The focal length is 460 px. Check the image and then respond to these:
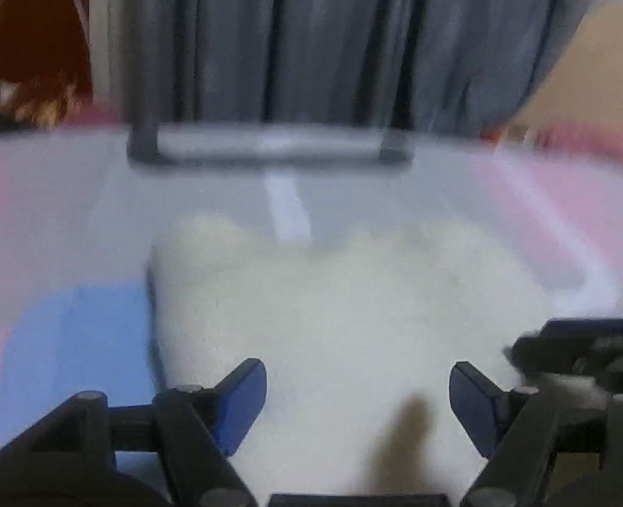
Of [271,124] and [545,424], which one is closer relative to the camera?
[545,424]

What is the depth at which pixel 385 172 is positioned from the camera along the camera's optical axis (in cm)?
37.8

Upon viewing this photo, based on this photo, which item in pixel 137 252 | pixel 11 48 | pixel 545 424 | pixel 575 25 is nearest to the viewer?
pixel 545 424

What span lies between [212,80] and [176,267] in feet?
3.14

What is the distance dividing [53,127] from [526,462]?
1115 millimetres

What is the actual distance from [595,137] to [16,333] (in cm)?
168.3

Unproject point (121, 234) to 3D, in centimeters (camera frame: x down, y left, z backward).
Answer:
(-1.3, 12.5, -28.0)

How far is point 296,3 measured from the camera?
3.269 ft

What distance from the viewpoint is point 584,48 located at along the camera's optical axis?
46.64 inches

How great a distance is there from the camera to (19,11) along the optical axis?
0.88m

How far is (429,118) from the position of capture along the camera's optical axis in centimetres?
120.7

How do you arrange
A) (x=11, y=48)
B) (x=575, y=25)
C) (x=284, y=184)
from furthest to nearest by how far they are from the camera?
1. (x=575, y=25)
2. (x=11, y=48)
3. (x=284, y=184)

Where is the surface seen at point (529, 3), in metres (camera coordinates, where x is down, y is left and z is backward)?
(-0.708, -0.590, -1.024)

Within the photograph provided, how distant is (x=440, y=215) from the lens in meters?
0.34

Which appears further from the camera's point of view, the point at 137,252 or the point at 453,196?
the point at 453,196

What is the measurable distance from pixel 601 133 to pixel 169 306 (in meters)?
1.68

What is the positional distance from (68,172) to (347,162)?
23.5 centimetres

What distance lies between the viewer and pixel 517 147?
1.27 m

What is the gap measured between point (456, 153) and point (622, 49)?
1335 millimetres

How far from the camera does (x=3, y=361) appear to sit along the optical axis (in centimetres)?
19.5

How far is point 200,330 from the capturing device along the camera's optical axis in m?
0.20

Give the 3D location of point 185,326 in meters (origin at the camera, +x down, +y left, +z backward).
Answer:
(0.033, 0.057, -0.199)

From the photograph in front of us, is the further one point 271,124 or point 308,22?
point 271,124
